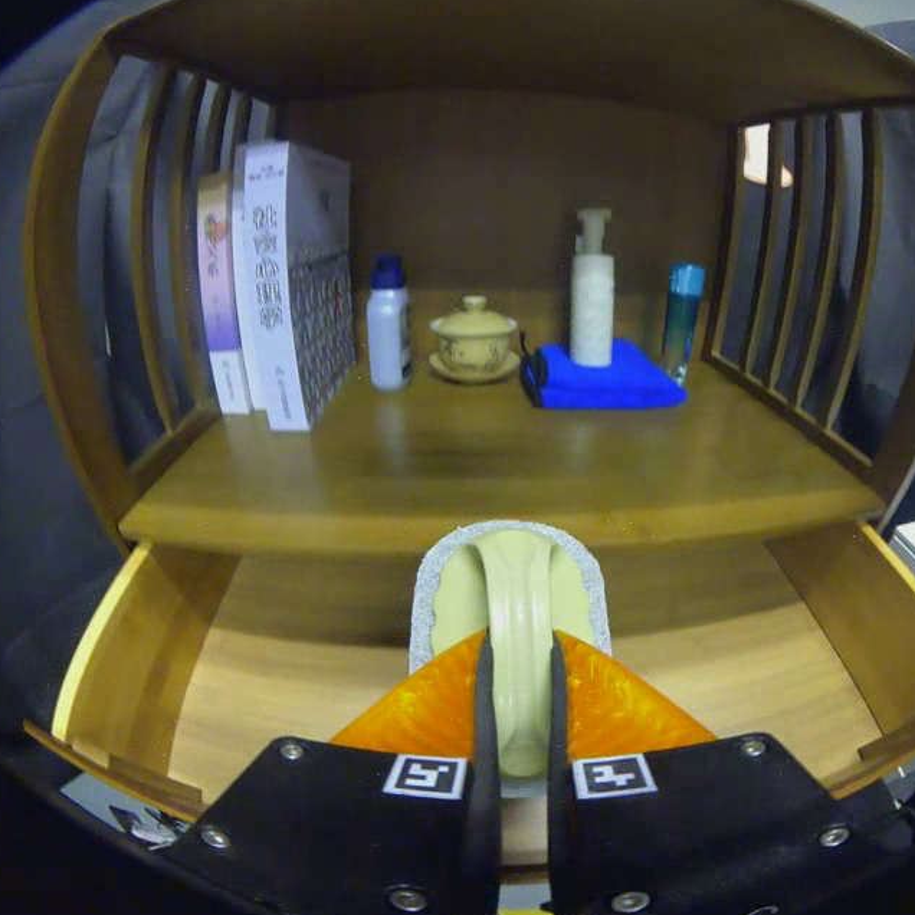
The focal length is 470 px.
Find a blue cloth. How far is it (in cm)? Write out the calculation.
Position in the image: (632, 384)
Edge pixels: (521, 374), (665, 374)
Size in the image = 665 - 521 = 144 px
Physical size ≈ 13.4 cm
Distance from the camera = focal length * physical size / size in the image = 470 * 13.4 / 144 = 43.7 cm
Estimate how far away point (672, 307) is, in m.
0.436
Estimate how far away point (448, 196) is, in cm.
43.0
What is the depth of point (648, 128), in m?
0.404
